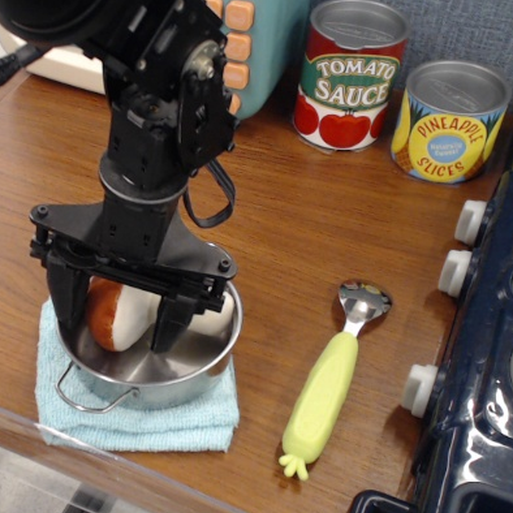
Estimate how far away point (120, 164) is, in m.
0.337
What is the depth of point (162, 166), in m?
0.324
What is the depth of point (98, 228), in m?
0.380
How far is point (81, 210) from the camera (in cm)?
38.6
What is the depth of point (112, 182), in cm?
33.5
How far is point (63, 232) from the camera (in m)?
0.376
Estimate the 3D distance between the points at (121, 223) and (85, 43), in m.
0.120
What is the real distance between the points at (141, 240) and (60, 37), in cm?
14.7
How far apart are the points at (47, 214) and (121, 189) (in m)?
0.061
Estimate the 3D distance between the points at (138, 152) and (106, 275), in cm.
8.8
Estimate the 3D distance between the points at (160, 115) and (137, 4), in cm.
6.7
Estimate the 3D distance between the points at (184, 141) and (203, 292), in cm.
10.0
